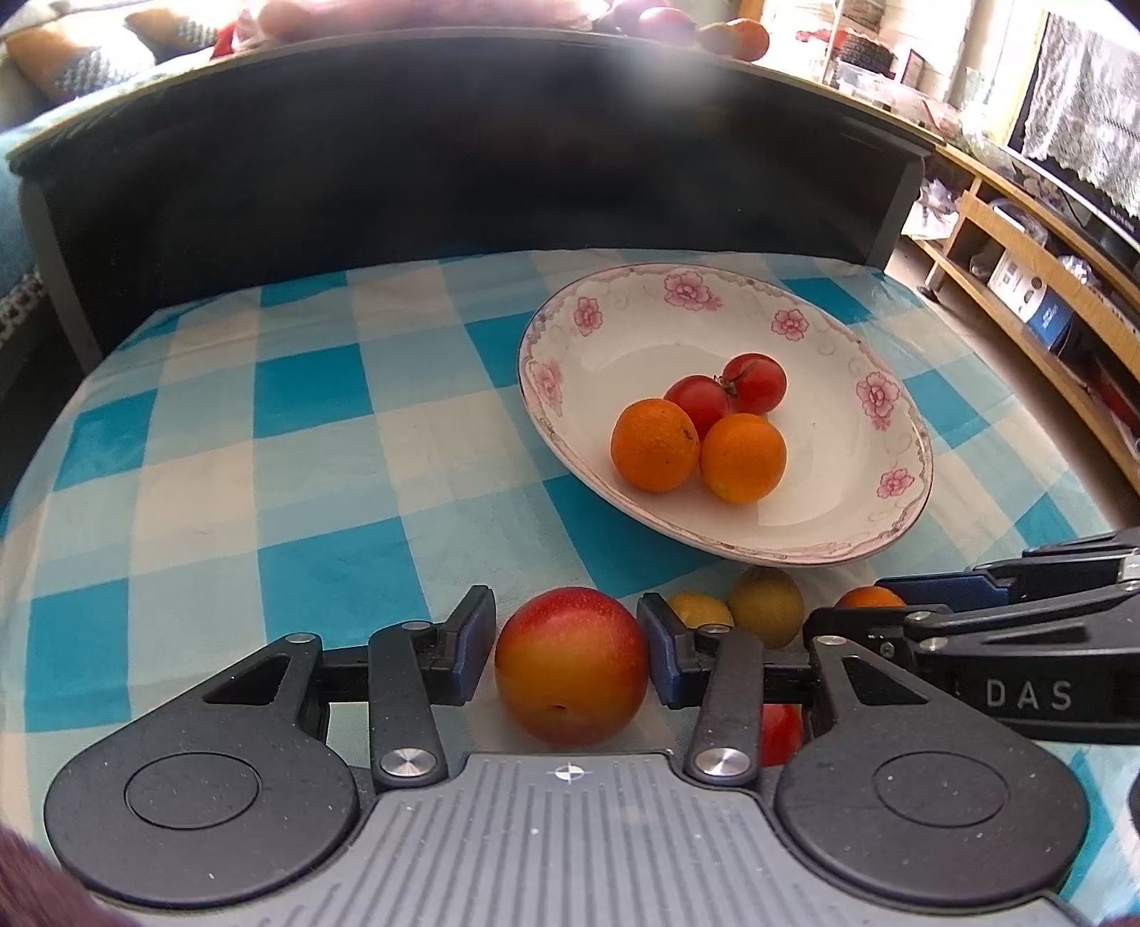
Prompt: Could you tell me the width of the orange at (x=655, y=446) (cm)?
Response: 3.2 centimeters

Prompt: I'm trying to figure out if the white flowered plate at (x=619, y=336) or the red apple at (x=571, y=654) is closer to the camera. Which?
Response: The red apple

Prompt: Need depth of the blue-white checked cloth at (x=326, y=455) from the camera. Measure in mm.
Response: 200 millimeters

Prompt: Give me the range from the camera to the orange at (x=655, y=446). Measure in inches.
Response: 7.1 inches

